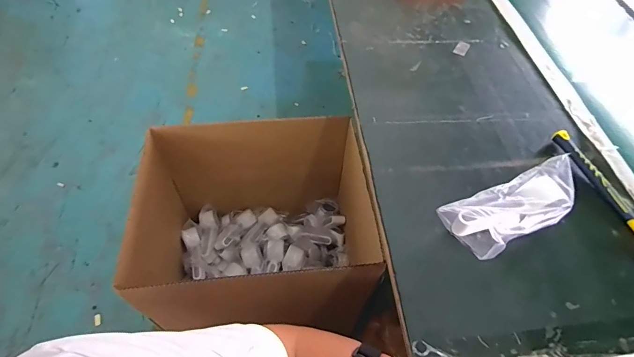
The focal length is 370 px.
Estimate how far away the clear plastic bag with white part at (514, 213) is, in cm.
52.0
